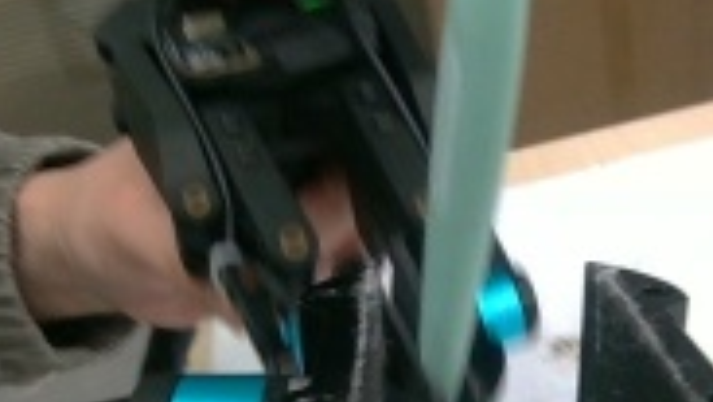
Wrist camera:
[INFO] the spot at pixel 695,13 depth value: 1897mm
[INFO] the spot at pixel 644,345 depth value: 84mm
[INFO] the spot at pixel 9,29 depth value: 2380mm
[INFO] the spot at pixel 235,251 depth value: 174mm
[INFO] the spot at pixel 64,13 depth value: 2362mm
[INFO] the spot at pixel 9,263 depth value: 295mm
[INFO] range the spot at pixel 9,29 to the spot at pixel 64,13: 158mm
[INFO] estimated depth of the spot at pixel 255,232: 172mm
